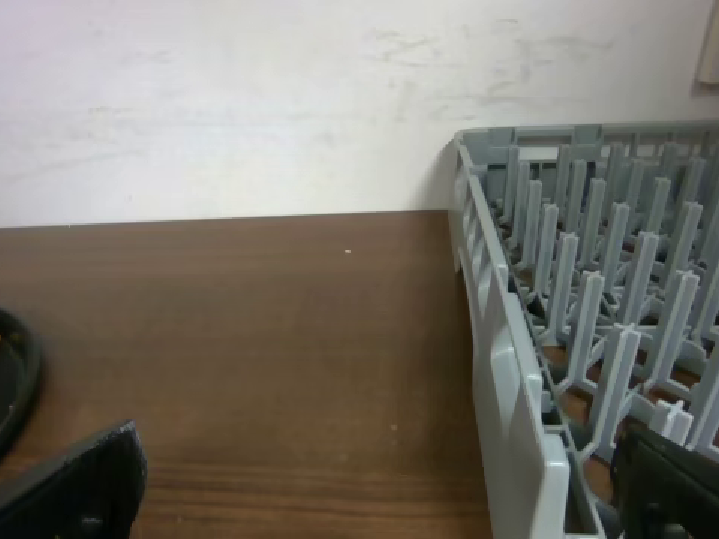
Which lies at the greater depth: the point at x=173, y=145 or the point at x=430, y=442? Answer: The point at x=173, y=145
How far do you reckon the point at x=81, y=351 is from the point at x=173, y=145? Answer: ~28.4 cm
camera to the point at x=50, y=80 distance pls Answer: ~56.5 cm
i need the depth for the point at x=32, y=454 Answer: ~31.8 cm
